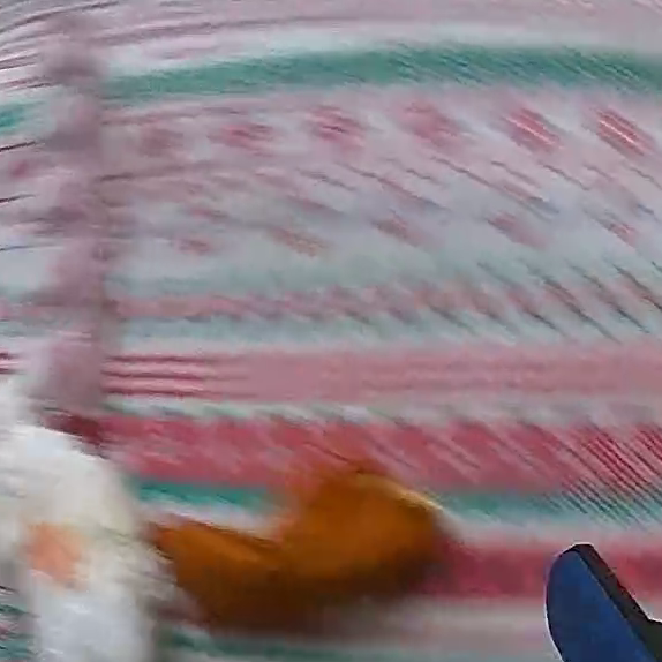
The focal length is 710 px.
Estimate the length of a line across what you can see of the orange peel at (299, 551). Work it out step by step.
Physical size ≈ 5.9 cm
Opposite edges: (183, 592), (434, 505)
Size in the image = √((434 - 183)² + (592 - 505)²) = 266 px
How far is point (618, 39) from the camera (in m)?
0.21
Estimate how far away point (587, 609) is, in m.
0.10
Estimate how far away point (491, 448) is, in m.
0.16
